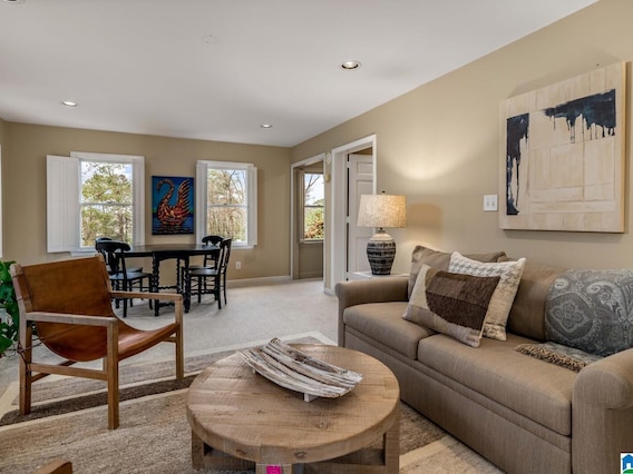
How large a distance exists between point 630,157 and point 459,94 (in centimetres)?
142

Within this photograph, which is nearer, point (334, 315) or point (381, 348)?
point (381, 348)

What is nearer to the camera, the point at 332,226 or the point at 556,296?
the point at 556,296

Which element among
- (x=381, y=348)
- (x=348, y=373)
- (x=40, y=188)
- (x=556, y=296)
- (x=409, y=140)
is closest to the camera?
(x=348, y=373)

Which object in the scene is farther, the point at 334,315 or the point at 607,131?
the point at 334,315

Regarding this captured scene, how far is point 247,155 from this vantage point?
20.7 ft

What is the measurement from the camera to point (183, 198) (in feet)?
19.2

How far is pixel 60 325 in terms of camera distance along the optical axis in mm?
2238

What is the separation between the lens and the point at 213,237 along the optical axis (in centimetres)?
551

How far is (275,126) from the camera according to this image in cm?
512

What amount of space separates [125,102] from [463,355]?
4198 millimetres

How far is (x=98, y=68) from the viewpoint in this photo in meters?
3.16

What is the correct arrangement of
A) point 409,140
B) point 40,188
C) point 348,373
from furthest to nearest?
point 40,188
point 409,140
point 348,373

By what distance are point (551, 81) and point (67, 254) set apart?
5.97 meters

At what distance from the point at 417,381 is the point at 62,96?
4.34 m

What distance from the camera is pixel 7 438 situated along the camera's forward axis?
185 cm

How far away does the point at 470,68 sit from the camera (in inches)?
118

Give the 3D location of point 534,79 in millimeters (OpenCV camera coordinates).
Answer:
(1497, -1083, 2528)

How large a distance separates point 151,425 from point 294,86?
120 inches

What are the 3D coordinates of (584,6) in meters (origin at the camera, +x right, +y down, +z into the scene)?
(1.61, -1.39, 2.21)

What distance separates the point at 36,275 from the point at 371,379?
1991mm

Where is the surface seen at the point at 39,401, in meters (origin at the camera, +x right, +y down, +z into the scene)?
(-1.67, 0.99, 2.23)

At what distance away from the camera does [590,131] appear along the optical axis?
85.7 inches
